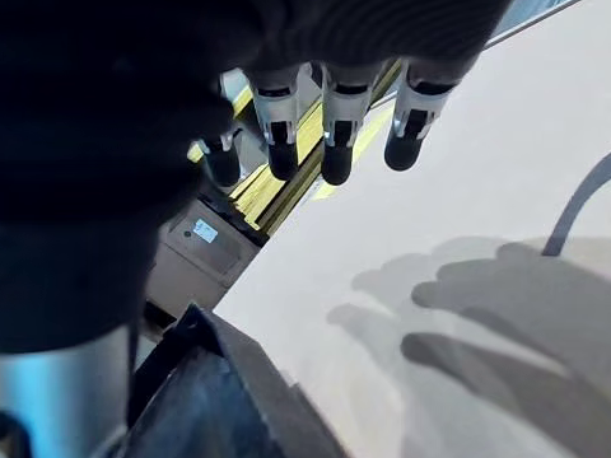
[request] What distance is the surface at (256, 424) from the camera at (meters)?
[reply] The estimated depth of the surface at (256, 424) from the camera is 0.116 meters.
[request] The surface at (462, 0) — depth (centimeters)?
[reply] The range from the camera to the surface at (462, 0) is 7.7 centimeters.
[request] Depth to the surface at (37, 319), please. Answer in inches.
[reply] Relative to the camera, the surface at (37, 319) sits at a depth of 2.1 inches.
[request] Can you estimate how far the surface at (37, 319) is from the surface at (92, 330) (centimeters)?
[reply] The estimated distance from the surface at (37, 319) to the surface at (92, 330) is 0.8 centimeters.
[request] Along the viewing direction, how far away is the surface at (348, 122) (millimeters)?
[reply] The surface at (348, 122) is at a depth of 146 millimeters.
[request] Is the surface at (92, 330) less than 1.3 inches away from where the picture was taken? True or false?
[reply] false
